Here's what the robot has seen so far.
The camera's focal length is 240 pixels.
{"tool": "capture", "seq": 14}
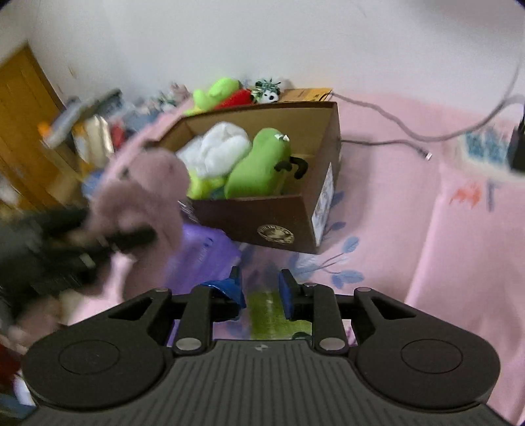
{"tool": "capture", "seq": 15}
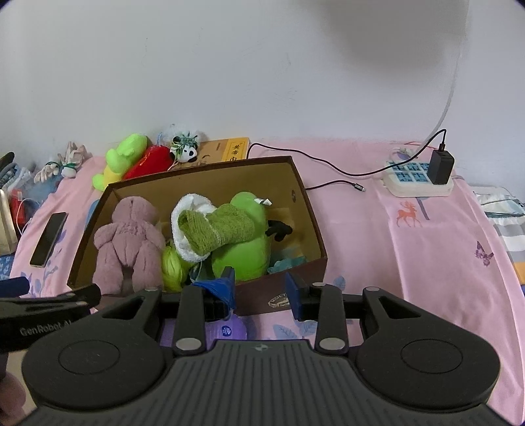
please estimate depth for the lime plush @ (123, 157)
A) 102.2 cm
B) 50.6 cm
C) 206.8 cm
B
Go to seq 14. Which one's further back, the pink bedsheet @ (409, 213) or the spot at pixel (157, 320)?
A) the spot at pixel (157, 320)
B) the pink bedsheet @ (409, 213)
B
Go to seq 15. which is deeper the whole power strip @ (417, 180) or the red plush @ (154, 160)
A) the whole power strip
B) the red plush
B
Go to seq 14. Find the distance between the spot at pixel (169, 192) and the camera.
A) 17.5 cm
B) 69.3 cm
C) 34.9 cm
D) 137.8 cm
A
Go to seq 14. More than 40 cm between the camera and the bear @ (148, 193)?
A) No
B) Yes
A
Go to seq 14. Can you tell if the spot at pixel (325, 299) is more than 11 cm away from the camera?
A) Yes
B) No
B
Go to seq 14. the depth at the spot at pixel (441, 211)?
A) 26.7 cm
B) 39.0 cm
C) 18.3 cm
A
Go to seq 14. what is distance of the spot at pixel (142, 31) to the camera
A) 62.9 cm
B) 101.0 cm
A
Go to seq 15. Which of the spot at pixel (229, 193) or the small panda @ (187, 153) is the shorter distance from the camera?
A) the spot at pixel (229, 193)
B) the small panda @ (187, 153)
A
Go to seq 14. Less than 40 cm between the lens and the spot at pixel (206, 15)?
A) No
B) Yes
A
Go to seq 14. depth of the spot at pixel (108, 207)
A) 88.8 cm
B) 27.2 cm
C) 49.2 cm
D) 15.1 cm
D
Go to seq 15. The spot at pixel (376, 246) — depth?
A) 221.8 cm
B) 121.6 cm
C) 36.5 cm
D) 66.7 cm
C
